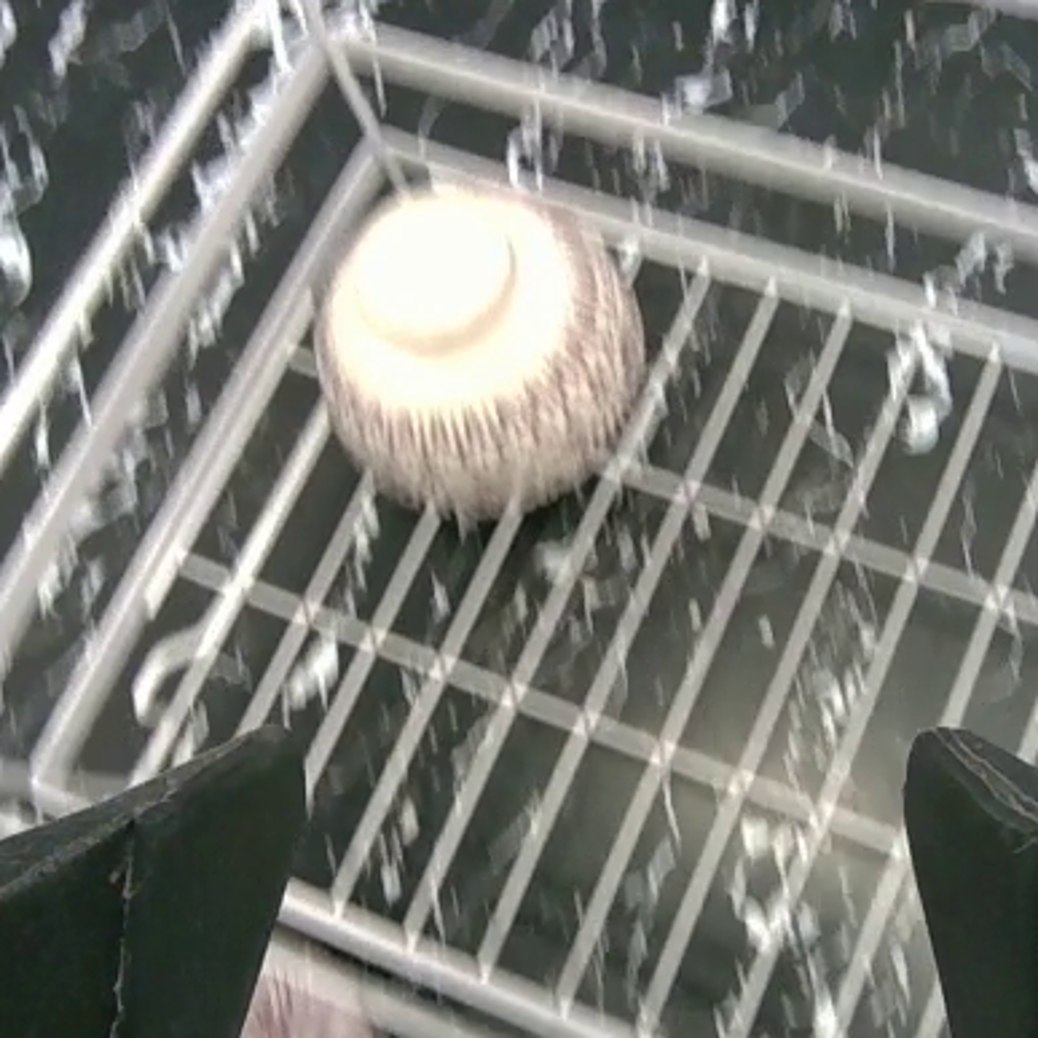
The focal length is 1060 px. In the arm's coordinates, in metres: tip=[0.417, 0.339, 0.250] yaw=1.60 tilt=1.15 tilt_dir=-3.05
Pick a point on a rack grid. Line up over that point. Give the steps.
Rack grid: at (610, 725)
Going straight down, the gripper lands at: (709, 847)
Gap right in the picture ≈ -0.036 m
Gap up in the picture ≈ 0.044 m
Picture right, in the arm's axes = (cos(yaw), sin(yaw)) = (cos(1.60), sin(1.60)) = (-0.029, 1.000)
Picture up, in the arm's axes = (-sin(yaw), cos(yaw)) = (-1.000, -0.029)
Move = gap right × picture right + gap up × picture up = -0.036 × (-0.029, 1.000) + 0.044 × (-1.000, -0.029) = (-0.043, -0.037) m
Goal = tip + move = (0.417, 0.339) + (-0.043, -0.037) = (0.374, 0.302) m
Distance to move = √((-0.043)² + (-0.037)²) = 0.057 m
Lined up to begin with (within 0.02 m)? 0.057 ≥ 0.02, so no
